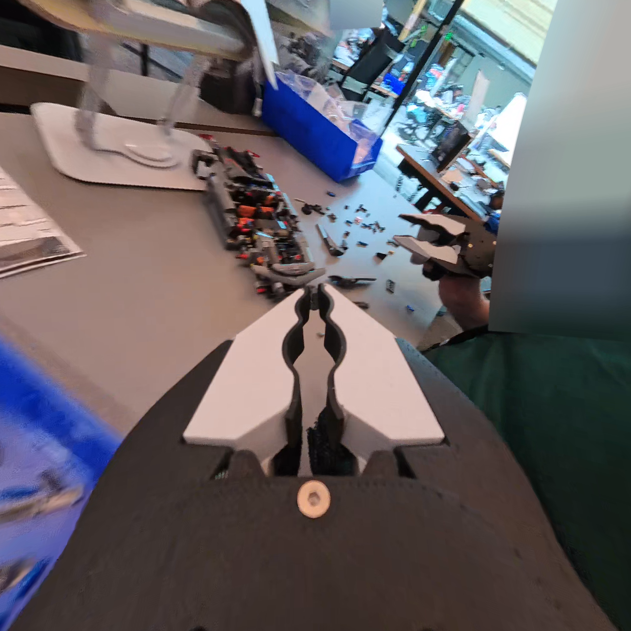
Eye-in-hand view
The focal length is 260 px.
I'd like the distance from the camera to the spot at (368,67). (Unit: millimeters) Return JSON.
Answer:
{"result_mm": 2096}
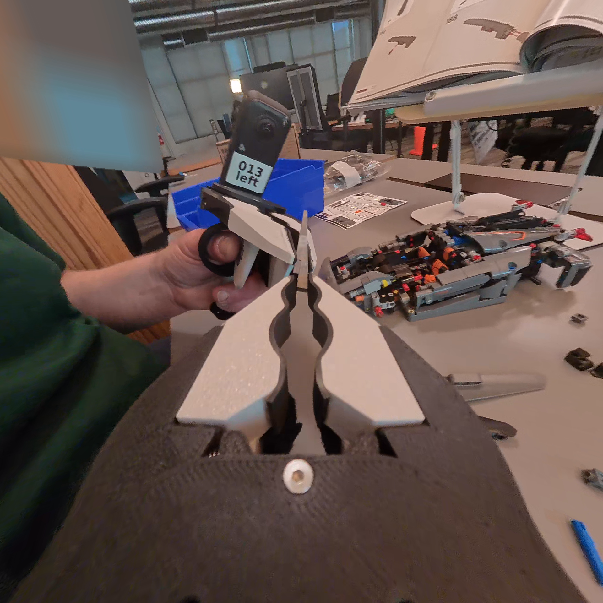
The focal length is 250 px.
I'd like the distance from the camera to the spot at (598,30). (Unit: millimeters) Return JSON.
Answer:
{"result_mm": 198}
